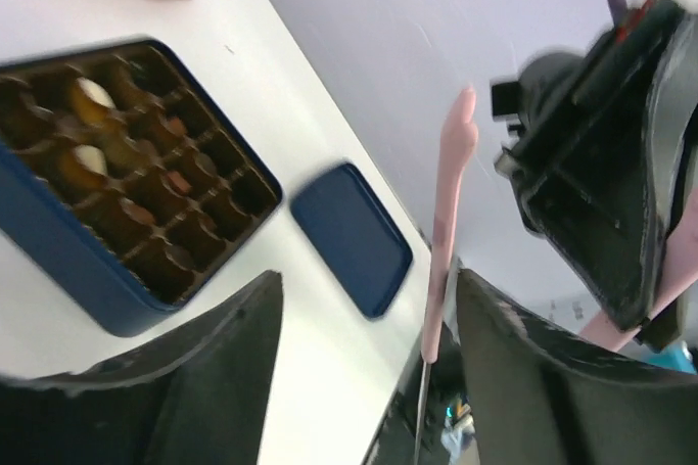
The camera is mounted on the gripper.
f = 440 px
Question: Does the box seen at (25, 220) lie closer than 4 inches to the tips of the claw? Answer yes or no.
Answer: no

